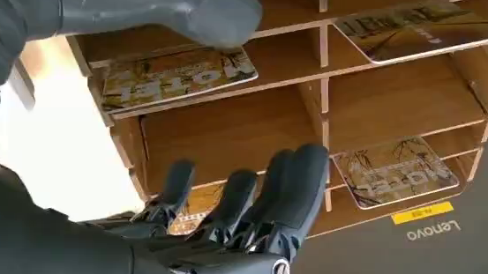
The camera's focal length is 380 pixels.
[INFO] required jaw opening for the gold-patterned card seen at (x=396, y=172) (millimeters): 55
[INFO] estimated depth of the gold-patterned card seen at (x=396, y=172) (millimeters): 205
